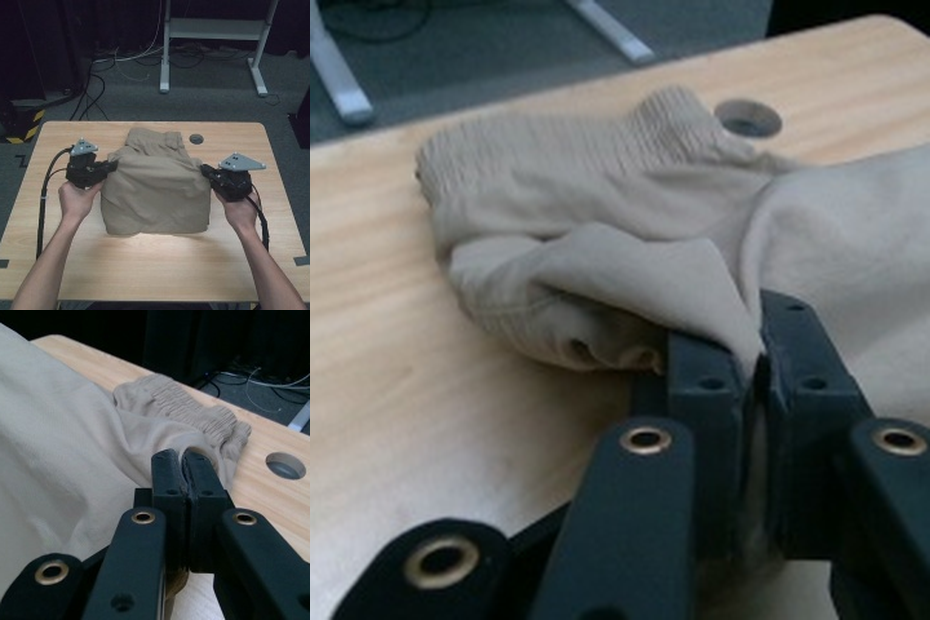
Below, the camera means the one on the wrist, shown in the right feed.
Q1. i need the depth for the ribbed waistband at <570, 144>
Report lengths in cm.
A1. 30.8 cm

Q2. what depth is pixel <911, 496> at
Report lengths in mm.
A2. 59 mm

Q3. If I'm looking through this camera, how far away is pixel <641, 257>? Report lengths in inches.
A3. 4.6 in

